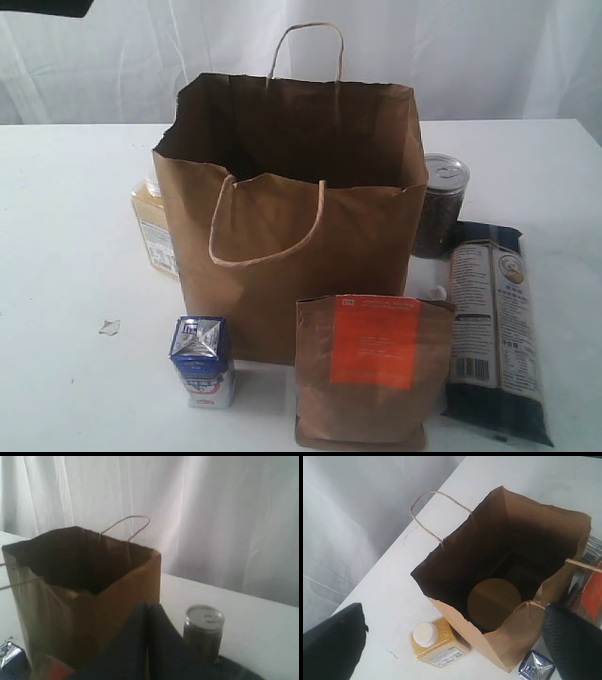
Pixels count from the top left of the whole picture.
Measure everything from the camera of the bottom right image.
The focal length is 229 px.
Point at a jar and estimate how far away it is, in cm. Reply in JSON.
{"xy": [495, 604], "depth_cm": 39.0}
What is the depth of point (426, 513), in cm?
79.9
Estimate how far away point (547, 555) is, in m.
0.46
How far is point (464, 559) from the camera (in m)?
0.42
